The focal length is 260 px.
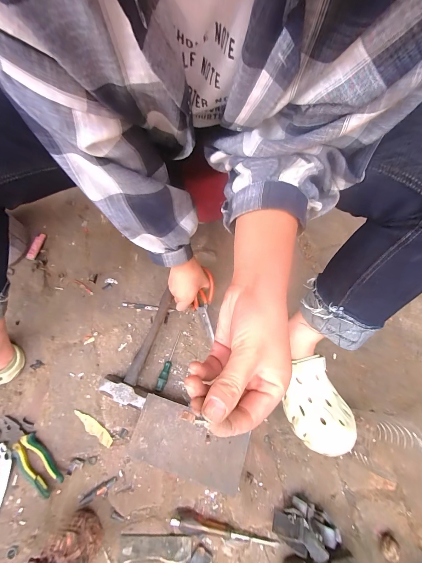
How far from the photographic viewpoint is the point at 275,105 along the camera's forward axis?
223 mm

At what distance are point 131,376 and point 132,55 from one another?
21.31 inches

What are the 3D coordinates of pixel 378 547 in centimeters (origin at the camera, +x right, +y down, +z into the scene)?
(31.4, 49.7, 48.9)

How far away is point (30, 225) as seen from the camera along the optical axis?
0.71m

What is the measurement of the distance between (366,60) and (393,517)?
0.74m

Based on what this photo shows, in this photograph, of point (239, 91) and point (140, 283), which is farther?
point (140, 283)

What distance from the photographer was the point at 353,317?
41.2 centimetres

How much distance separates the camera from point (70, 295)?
2.175 feet

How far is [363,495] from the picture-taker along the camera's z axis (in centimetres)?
52.7

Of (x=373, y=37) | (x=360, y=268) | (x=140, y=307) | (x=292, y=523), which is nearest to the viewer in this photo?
(x=373, y=37)

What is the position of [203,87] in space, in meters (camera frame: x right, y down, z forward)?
(-0.007, -0.188, 0.254)

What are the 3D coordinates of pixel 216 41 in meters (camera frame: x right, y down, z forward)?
(0.005, -0.199, 0.218)

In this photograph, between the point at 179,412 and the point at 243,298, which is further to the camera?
the point at 179,412

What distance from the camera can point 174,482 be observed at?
526 mm

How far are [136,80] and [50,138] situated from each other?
132 mm

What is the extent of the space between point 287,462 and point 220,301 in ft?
1.23

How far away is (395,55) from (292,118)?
87 millimetres

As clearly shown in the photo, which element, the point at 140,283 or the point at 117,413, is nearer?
the point at 117,413

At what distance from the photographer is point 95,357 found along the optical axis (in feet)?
1.99

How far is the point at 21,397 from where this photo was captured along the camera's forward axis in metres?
0.57

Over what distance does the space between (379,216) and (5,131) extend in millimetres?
471

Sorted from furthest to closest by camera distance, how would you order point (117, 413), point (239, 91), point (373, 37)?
point (117, 413)
point (239, 91)
point (373, 37)

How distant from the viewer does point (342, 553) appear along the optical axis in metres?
0.47
